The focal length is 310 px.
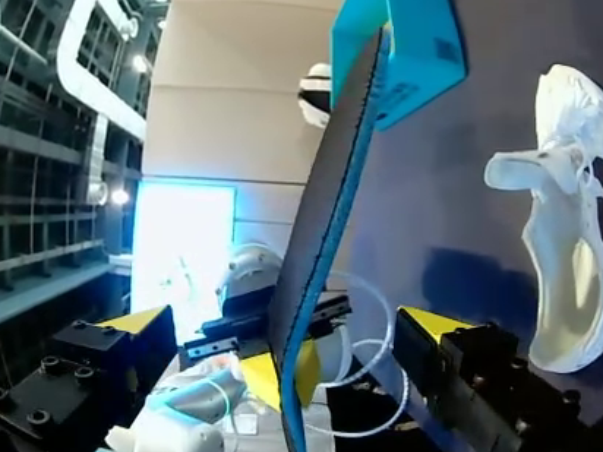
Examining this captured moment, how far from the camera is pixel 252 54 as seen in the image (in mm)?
1963

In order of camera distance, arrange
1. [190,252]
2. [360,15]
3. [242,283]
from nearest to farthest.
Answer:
[242,283] < [360,15] < [190,252]

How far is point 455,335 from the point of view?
0.254 ft

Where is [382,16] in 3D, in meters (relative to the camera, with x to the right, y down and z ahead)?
(0.216, -0.526, 0.635)

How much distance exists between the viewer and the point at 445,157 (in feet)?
1.630

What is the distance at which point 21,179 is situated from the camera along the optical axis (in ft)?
11.590

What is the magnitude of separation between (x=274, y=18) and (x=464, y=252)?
89.88 inches

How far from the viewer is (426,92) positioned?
1.640 feet

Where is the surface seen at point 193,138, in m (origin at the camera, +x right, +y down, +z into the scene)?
(-0.728, -0.589, 1.939)

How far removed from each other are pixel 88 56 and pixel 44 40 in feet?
4.095

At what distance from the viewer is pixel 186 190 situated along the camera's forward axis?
1795mm

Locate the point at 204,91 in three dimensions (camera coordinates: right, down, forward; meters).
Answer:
(-0.675, -0.931, 1.925)

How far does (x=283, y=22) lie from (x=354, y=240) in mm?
1915

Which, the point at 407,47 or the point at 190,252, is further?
the point at 190,252

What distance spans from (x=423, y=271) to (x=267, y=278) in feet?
1.332

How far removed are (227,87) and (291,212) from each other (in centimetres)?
99.4

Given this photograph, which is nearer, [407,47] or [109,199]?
[407,47]

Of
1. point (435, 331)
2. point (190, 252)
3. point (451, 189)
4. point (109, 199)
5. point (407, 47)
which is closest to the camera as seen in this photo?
point (435, 331)

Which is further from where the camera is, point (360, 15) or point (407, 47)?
point (360, 15)

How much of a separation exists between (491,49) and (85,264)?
7225mm

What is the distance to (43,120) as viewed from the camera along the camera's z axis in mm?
3712

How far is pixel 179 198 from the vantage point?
1784mm

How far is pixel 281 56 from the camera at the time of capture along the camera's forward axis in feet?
6.565
